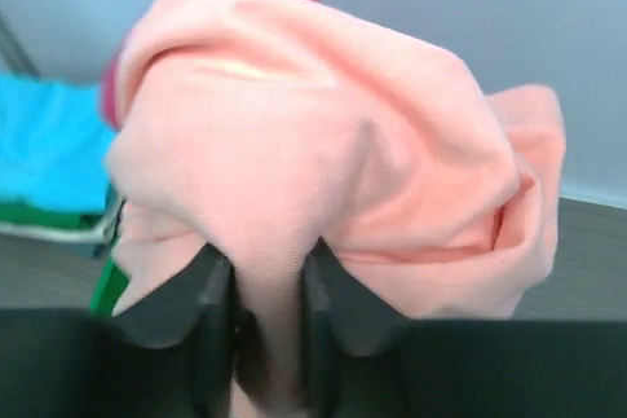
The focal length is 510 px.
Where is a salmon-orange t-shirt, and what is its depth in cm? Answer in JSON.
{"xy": [316, 159], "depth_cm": 11.9}
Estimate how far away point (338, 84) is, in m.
0.131
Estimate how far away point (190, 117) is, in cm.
12.6
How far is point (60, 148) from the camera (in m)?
0.630
